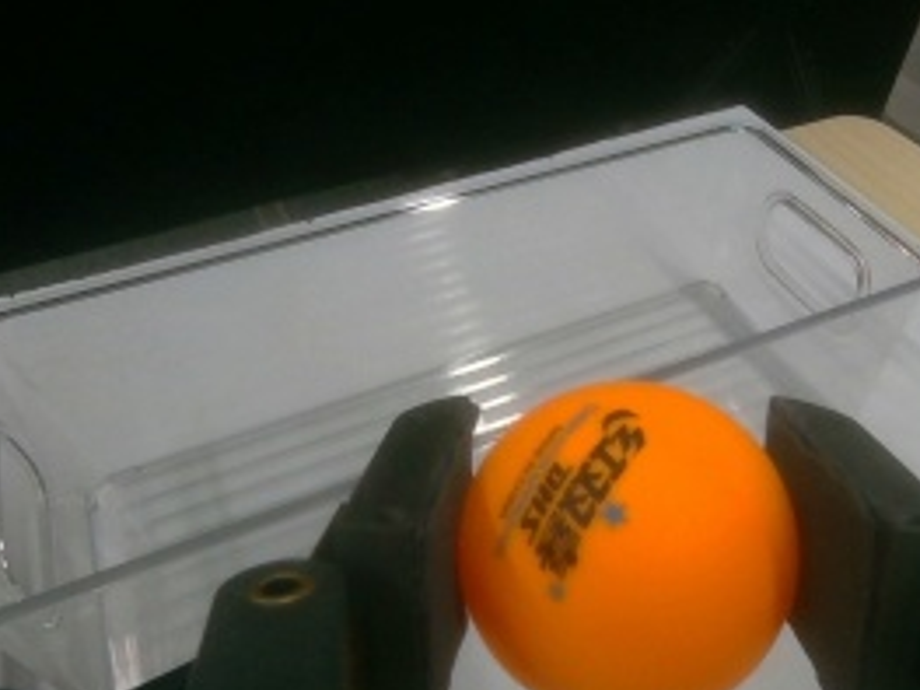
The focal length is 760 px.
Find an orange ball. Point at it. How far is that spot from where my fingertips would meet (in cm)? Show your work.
Where the fingertips would meet: pixel (611, 450), depth ≈ 11.2 cm
Orange ball: pixel (627, 523), depth ≈ 7.4 cm
Forward = object depth - fingertip depth = 7.4 - 11.2 = -3.8 cm
Right of the fingertips ≈ -0.1 cm
Down from the fingertips ≈ 0.5 cm
Total distance = √(forward² + right² + down²) = √((-3.8)² + (-0.1)² + 0.5²) = 3.8 cm
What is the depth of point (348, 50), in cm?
108.2
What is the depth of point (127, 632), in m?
0.169
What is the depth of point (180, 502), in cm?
24.7
